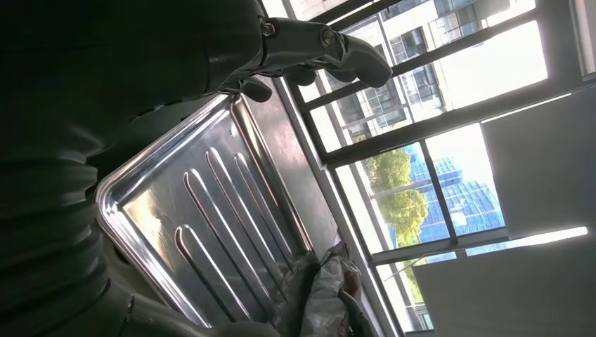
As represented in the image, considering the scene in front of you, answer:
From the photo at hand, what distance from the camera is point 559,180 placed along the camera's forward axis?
77.69 inches

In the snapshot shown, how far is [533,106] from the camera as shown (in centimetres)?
195.3

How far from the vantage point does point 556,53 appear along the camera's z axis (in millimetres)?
1856

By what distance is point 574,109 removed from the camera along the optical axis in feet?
6.186
